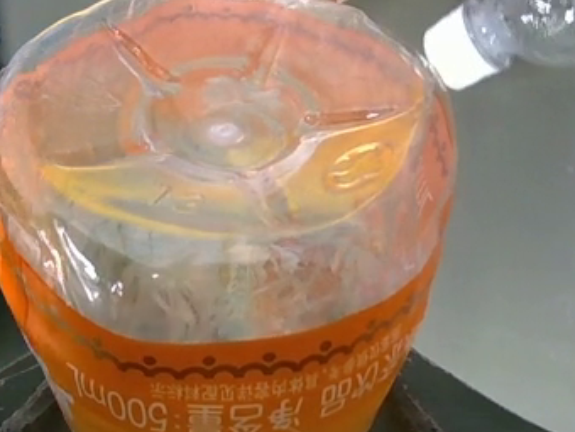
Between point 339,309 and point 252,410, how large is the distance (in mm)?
15

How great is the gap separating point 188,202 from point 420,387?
0.146 ft

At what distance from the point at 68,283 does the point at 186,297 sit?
13mm

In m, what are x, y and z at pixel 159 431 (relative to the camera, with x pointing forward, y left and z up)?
(0.076, 0.015, -0.025)

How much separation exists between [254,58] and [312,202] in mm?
28

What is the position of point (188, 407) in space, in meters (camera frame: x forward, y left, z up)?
(0.073, 0.011, -0.021)

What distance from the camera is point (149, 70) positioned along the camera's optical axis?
8.9 centimetres

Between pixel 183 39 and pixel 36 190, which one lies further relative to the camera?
pixel 183 39

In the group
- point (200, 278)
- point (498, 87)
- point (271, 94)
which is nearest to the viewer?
point (200, 278)

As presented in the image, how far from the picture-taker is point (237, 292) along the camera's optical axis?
68 mm

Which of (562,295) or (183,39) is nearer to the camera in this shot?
(183,39)

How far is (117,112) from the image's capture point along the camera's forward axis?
8.3cm

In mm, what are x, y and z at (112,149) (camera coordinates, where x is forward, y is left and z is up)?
(78, 21, 8)

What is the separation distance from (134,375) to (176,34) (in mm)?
49

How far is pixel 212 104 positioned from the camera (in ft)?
0.28

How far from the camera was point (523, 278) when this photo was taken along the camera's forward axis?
0.32 metres

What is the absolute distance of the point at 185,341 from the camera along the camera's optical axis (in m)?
0.07

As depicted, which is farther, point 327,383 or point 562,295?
point 562,295

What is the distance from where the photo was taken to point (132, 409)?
2.95 inches

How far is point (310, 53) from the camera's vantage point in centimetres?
9.4

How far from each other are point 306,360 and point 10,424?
3.6 cm

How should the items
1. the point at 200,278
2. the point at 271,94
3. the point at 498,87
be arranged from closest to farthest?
the point at 200,278
the point at 271,94
the point at 498,87

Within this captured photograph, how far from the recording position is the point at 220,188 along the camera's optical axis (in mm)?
75
